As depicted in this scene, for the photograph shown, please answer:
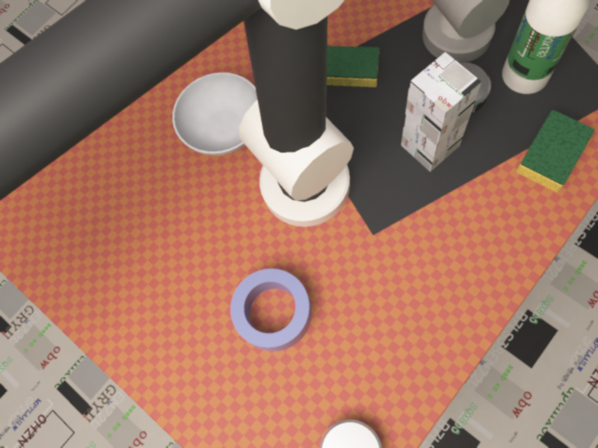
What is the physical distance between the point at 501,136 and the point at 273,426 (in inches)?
22.81

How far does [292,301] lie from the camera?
0.88 meters

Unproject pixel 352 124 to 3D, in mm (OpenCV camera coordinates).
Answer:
(90, -169, 966)

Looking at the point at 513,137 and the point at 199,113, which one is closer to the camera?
the point at 513,137

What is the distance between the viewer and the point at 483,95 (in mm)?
919

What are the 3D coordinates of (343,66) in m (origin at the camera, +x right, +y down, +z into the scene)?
(0.076, -0.269, 0.970)

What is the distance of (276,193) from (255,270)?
5.00 inches

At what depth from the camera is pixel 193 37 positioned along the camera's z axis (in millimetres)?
455

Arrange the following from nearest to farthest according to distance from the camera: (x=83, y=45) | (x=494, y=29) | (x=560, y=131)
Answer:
(x=83, y=45) → (x=560, y=131) → (x=494, y=29)

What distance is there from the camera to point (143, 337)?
0.88 m

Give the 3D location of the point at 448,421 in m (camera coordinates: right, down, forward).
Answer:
(0.386, 0.511, 1.475)

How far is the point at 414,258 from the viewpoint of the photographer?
87.8 cm

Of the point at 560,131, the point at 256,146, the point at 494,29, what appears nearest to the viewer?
the point at 256,146

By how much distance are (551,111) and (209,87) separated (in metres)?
0.56

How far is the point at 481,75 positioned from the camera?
931 millimetres

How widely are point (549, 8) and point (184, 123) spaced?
0.58 metres

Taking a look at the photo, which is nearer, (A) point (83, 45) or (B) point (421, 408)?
(A) point (83, 45)

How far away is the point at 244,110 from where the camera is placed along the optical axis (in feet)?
3.24

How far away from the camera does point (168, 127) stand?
100.2 centimetres

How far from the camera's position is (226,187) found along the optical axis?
95.2cm

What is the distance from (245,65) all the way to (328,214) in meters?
0.34

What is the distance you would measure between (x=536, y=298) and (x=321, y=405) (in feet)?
3.14
